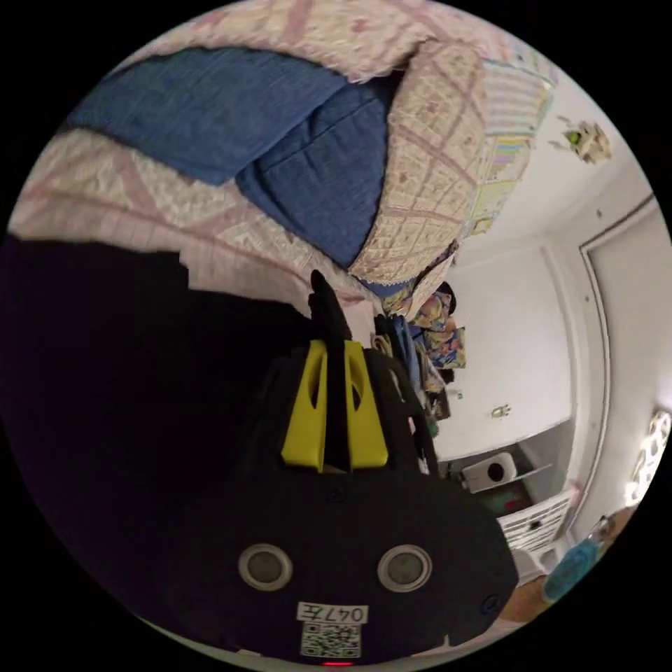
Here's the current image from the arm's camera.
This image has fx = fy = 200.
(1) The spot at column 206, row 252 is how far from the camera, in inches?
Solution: Looks like 9.8 inches.
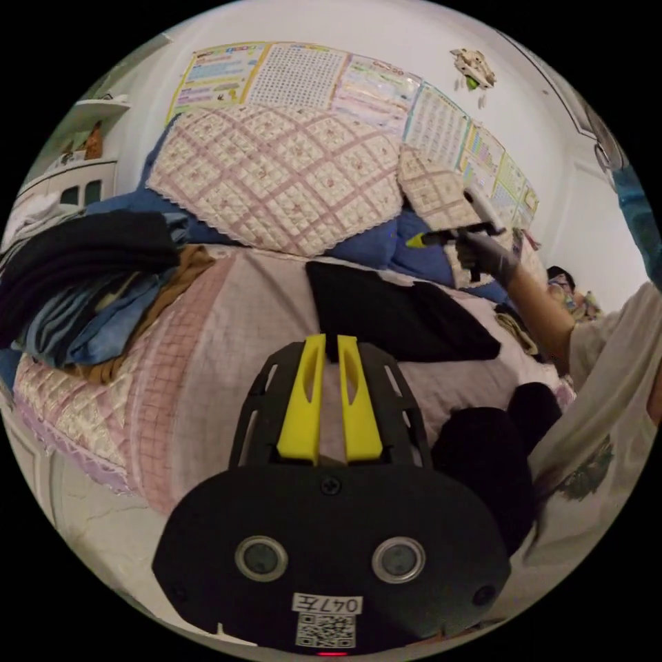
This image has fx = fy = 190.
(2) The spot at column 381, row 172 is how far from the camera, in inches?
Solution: Looks like 33.1 inches.
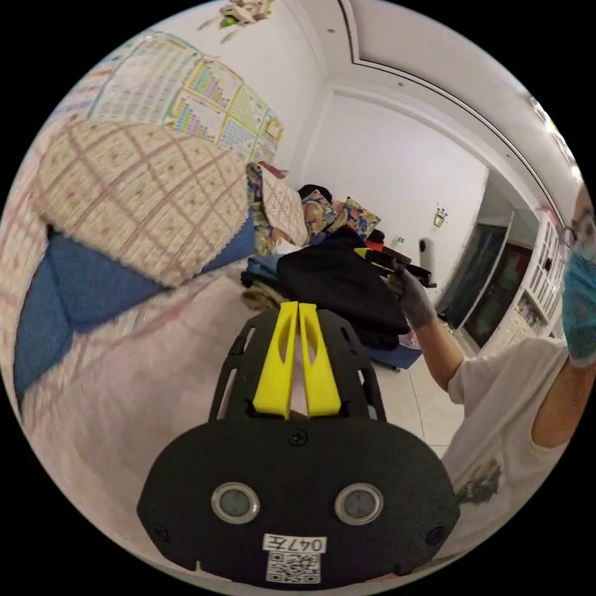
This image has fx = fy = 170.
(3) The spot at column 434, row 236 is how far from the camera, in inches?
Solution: Looks like 111.9 inches.
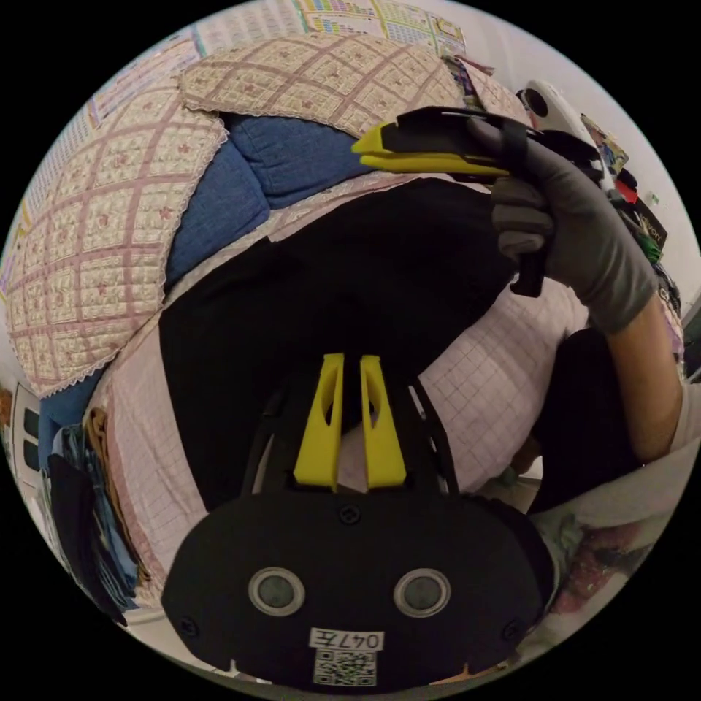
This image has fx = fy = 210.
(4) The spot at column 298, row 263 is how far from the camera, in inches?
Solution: Looks like 15.9 inches.
